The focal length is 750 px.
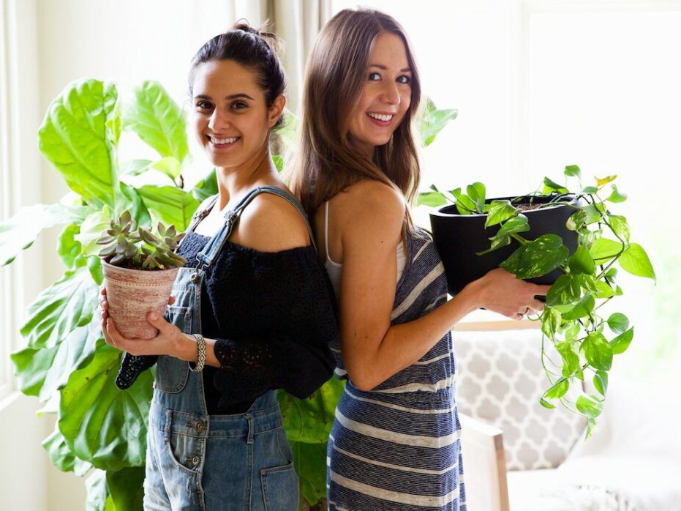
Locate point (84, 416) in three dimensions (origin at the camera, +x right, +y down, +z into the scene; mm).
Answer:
(-550, 347, 1594)

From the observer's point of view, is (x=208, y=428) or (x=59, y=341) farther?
(x=59, y=341)

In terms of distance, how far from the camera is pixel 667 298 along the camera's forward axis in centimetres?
360

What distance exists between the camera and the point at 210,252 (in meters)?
1.20

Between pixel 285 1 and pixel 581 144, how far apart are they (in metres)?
1.62

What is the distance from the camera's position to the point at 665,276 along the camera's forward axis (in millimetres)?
3577

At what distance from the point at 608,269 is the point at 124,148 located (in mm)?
1908

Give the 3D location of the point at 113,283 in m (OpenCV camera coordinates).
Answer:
(-0.33, 0.04, 1.07)

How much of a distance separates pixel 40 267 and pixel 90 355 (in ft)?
3.82

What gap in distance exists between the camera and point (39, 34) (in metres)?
2.52

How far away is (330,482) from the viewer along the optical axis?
140 cm

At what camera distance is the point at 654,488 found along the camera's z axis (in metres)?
2.49

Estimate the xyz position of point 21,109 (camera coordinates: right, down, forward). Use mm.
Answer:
(-990, -453, 2298)

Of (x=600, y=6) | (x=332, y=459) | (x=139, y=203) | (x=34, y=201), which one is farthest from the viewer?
(x=600, y=6)

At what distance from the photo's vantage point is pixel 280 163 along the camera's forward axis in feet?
5.92

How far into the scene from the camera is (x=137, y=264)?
107 centimetres

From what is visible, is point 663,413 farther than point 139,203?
Yes

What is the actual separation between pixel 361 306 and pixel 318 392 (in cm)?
50

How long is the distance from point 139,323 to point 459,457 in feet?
2.23

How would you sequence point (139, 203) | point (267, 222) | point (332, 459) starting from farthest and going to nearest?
point (139, 203), point (332, 459), point (267, 222)

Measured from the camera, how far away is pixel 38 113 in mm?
2483

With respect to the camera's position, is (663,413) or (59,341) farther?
(663,413)

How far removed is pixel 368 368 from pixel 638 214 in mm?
2624
